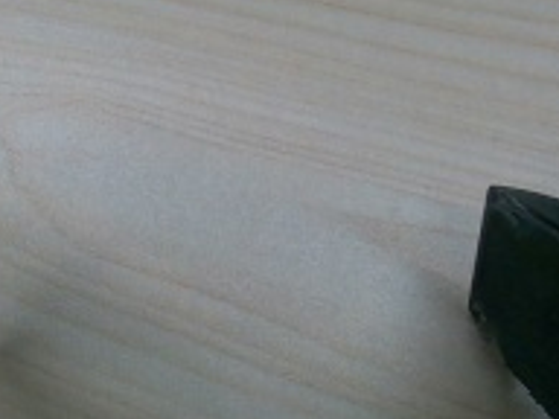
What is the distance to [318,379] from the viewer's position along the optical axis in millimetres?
103

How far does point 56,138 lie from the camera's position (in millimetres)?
120

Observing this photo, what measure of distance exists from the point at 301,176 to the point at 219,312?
30 millimetres

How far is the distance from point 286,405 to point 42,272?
47 mm

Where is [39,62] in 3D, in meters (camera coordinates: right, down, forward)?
(-0.051, -0.031, 0.128)

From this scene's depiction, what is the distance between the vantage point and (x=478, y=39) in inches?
5.47

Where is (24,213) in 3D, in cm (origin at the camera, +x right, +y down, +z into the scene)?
(-4.7, 0.1, 11.1)

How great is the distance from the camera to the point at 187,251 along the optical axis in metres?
0.111

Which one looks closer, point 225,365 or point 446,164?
point 225,365

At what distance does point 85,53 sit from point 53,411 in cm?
7.4

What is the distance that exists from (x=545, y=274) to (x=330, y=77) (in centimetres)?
6.4

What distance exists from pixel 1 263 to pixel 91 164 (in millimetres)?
25

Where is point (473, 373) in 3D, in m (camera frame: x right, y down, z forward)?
(0.029, 0.025, 0.106)

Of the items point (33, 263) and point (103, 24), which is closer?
point (33, 263)

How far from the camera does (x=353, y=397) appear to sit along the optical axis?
103mm

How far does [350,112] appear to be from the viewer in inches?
5.02

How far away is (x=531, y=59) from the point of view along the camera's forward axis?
13.7 centimetres

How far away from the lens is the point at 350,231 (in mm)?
116

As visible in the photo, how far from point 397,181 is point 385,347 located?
31 mm

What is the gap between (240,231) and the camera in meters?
0.114

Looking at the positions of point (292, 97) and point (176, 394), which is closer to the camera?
point (176, 394)
